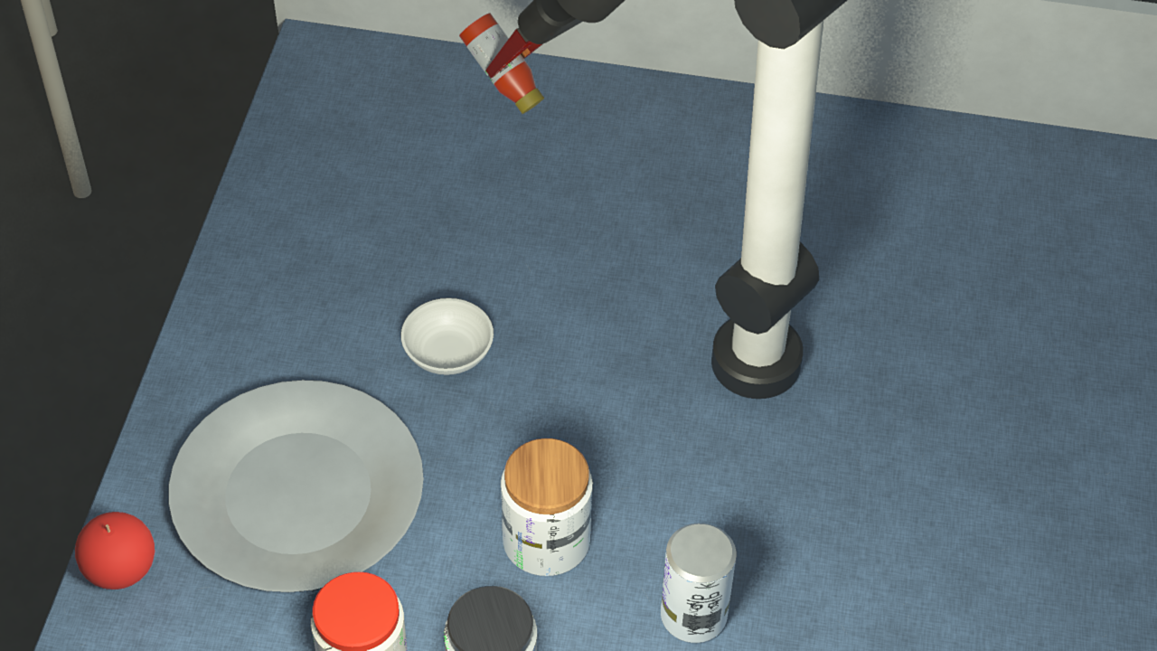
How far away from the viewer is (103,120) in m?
3.244

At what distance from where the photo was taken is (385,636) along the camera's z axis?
1851 mm

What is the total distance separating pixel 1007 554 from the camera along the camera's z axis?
6.629 ft

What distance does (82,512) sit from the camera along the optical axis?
2.778 m

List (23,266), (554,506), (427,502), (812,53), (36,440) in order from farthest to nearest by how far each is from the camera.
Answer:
(23,266) > (36,440) > (427,502) > (554,506) > (812,53)

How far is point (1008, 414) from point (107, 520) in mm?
943

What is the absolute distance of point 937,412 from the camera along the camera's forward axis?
212.9 centimetres

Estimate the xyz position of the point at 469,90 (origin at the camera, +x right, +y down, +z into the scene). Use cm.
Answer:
(-13.2, -28.5, 241.7)

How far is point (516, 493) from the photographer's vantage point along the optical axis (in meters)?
1.908

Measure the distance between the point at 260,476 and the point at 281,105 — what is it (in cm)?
53.9

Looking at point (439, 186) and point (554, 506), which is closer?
point (554, 506)

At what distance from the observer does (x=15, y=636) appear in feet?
8.713

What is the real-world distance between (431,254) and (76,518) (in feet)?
2.688

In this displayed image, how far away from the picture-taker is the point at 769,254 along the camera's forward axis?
6.492 feet

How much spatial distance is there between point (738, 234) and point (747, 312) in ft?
0.854

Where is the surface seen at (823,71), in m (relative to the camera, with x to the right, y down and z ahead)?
(0.295, -0.305, 2.397)

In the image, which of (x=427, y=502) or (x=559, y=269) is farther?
(x=559, y=269)
